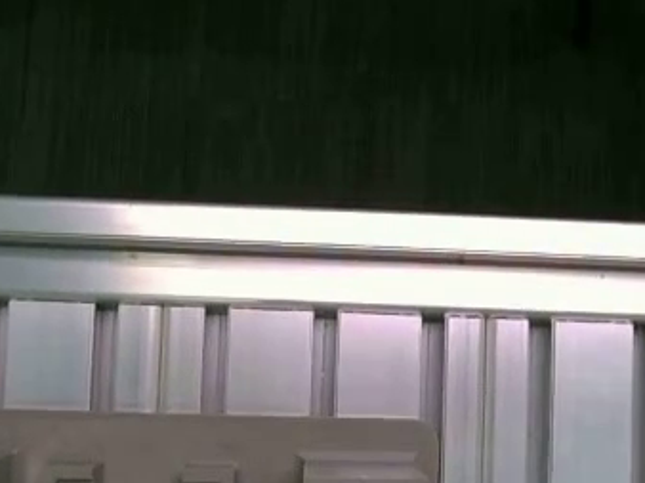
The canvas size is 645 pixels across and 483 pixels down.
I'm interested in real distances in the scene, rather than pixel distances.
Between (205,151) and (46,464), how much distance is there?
0.886 meters

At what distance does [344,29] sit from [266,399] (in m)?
0.954

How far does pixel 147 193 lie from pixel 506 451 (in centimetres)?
90.3

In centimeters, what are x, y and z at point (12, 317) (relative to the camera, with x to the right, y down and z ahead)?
(-11.2, 2.8, 27.5)

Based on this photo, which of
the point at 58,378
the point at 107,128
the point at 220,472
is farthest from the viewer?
the point at 107,128

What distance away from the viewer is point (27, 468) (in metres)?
0.256

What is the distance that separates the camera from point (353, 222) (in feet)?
0.921

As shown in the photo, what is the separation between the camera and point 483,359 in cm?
27.5

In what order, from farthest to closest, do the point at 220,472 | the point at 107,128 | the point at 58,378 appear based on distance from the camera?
the point at 107,128 → the point at 58,378 → the point at 220,472

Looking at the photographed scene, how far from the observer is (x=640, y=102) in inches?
44.65

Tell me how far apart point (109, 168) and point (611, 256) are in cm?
93.3

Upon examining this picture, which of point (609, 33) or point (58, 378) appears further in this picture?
point (609, 33)

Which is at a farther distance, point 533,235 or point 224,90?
point 224,90

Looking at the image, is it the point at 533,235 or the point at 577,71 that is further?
the point at 577,71

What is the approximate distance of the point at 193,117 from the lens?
3.683ft

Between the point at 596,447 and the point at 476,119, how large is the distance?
0.902m

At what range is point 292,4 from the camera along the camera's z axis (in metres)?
1.155

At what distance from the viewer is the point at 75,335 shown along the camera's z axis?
0.275 meters

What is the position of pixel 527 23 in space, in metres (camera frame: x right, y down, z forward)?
(0.309, -0.325, 1.154)

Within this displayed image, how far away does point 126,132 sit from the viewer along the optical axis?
44.01 inches

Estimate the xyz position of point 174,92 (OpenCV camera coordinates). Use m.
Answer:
(-0.213, -0.214, 1.129)

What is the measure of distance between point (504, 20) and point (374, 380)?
3.262 ft

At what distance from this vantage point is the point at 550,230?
0.280 meters
